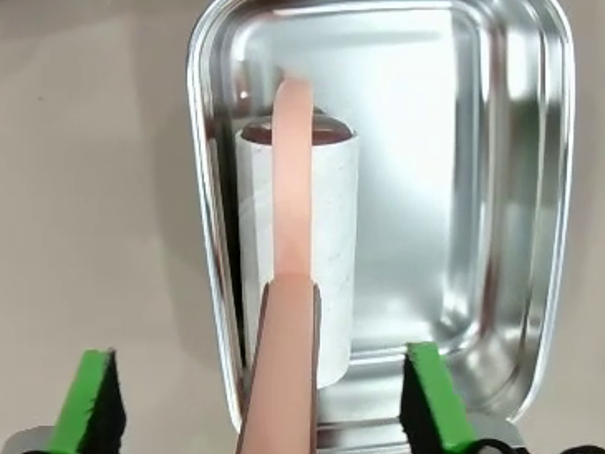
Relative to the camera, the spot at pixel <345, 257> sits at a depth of 8.8 inches.
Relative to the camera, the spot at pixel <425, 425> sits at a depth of 4.7 inches.
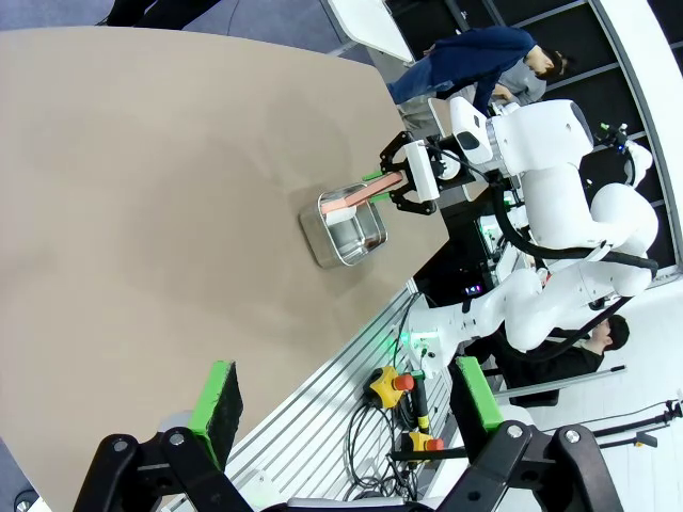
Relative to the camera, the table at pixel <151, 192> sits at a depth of 16.9 inches.
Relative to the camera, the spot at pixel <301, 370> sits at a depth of 21.9 inches.
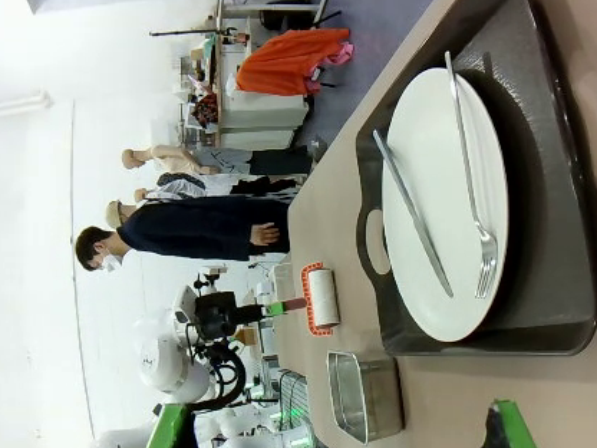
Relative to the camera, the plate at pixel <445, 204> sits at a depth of 19.0 inches.
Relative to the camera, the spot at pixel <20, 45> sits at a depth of 148.1 inches.
